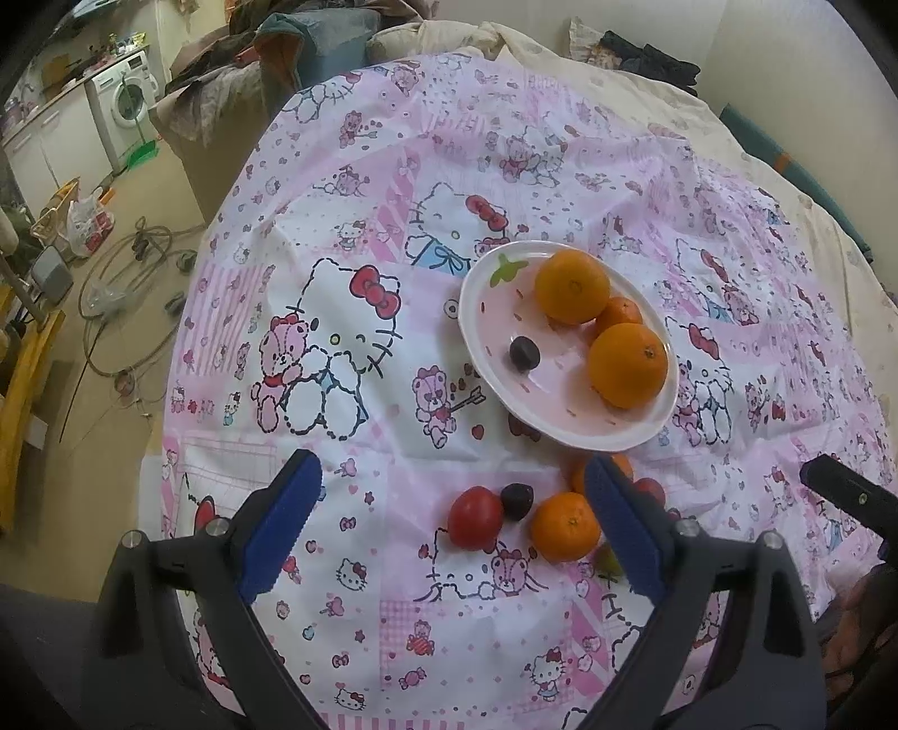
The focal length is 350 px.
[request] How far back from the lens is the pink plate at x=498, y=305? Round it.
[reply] approx. 11 inches
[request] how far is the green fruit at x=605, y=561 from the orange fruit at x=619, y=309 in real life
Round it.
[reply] approx. 8 inches
